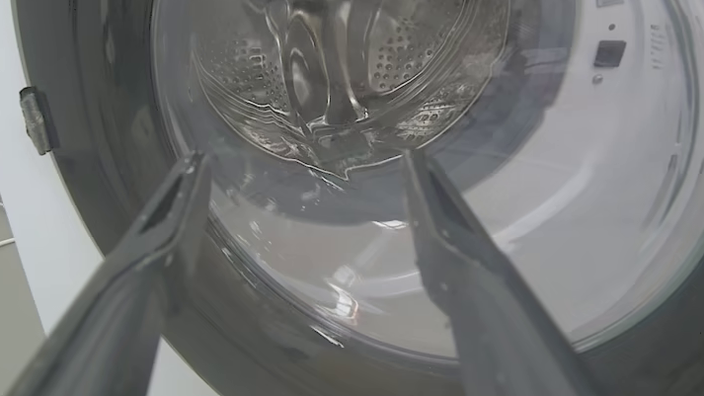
**camera to point (462, 4) longer than camera to point (89, 124)? (yes/no)**
Yes

**What distance is the steel drum at (418, 31) from the camera at? Reply in plain English.**
In this image, the depth of the steel drum at (418, 31) is roughly 41.2 centimetres.

**Which is farther away in this picture, point (544, 161) or point (133, 160)? Reply in plain English.**
Seen from the camera, of point (544, 161) and point (133, 160) the further one is point (544, 161).

**Given point (286, 10) and point (53, 272), return the one farther from the camera. Reply in plain English.**
Between point (286, 10) and point (53, 272), the more distant from the lens is point (53, 272).

**Find the depth of point (479, 189). Reply in plain English.**
From the viewpoint of this photo, point (479, 189) is 47.2 centimetres away.

**How far do you reckon point (479, 189) is from the steel drum at (418, 31)? Reply in plain English.**
The vector from point (479, 189) to the steel drum at (418, 31) has a length of 16.1 centimetres.

**Find the distance between point (462, 4) and point (53, 272). Reply in plain English.**
The estimated distance from point (53, 272) to point (462, 4) is 44.0 centimetres.

